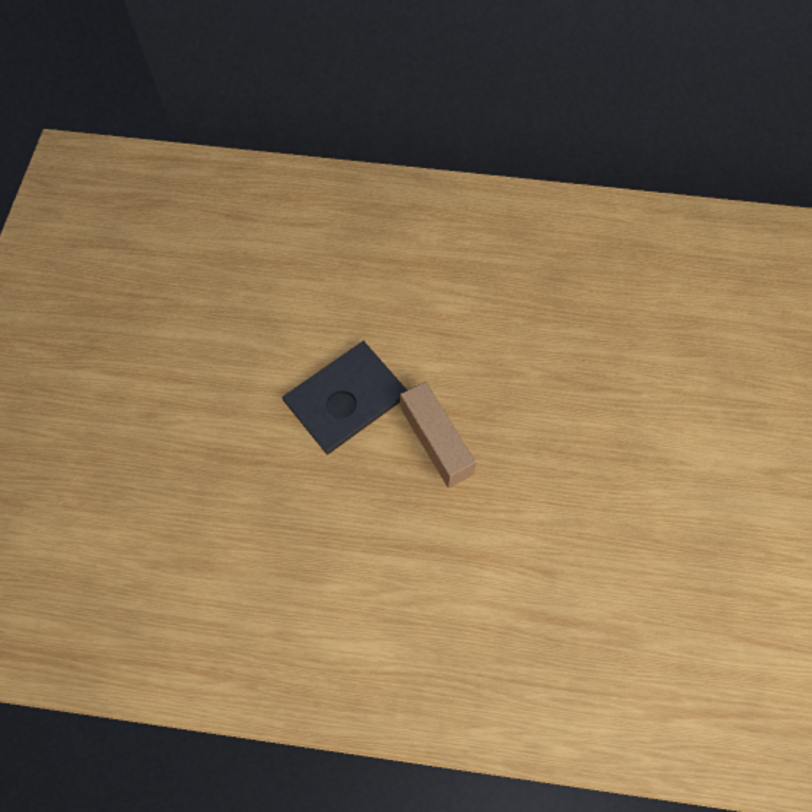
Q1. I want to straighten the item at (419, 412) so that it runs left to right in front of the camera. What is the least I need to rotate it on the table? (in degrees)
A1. 61

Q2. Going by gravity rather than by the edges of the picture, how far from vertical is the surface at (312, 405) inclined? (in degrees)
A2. 90

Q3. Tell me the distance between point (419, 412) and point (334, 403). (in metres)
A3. 0.080

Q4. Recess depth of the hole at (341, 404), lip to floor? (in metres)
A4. 0.007

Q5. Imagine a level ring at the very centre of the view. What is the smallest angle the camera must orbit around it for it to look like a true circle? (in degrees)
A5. 24

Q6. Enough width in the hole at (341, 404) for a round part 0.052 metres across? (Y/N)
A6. N

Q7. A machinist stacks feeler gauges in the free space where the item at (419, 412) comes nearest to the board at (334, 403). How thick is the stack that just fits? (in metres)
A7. 0.005

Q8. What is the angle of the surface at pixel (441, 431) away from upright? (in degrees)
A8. 90

